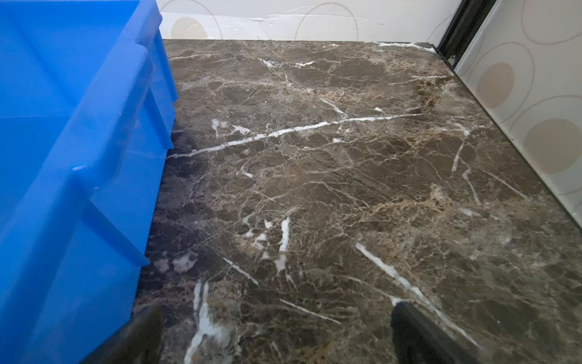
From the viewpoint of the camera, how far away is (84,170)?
8.2 centimetres

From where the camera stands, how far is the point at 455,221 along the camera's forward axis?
194 mm

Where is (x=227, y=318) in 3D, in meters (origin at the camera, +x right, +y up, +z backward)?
(-0.039, -0.078, -0.143)

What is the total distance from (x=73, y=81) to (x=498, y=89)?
503 mm

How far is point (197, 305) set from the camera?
146 millimetres

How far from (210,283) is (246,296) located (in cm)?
2.5

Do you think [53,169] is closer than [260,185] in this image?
Yes

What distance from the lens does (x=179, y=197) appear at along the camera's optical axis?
0.615ft

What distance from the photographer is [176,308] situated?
0.144m

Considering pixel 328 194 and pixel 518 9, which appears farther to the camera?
pixel 518 9

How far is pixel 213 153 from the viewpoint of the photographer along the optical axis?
8.53 inches

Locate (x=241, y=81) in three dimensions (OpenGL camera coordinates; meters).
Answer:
(-0.061, 0.115, -0.286)

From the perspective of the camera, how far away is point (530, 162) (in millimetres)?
302

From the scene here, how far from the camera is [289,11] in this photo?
36.3 centimetres

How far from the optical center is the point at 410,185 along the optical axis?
211mm

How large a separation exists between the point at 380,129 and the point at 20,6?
309mm

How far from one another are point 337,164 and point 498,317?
14.4 centimetres

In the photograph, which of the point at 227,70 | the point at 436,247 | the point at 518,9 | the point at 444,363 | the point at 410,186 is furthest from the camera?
the point at 518,9

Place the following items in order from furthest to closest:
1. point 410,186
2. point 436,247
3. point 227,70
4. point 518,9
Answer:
point 518,9, point 227,70, point 410,186, point 436,247

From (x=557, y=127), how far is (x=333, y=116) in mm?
249

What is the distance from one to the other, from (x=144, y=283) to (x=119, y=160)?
0.092 meters

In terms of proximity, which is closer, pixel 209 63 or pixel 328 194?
pixel 328 194

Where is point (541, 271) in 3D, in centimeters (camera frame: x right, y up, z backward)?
(17.5, -5.8, -17.6)
